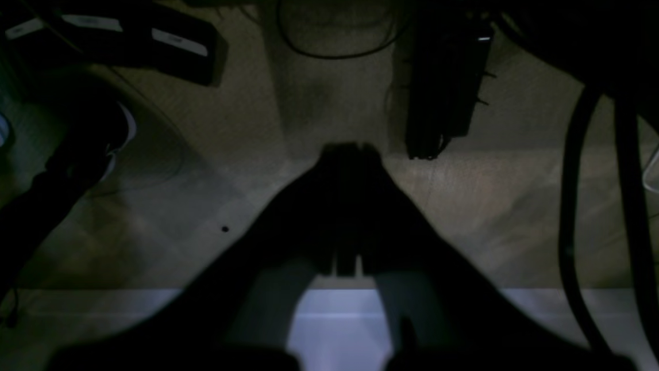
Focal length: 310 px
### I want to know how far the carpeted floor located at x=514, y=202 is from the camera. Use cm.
Maybe 85.2 cm.

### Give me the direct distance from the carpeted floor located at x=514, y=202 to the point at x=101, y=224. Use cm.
Straight line: 119.9 cm.

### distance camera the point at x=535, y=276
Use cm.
I'd estimate 109.4 cm.

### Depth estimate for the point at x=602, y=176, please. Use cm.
79.3 cm, roughly.

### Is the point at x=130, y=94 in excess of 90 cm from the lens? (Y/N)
N

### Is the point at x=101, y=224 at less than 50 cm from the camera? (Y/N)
N

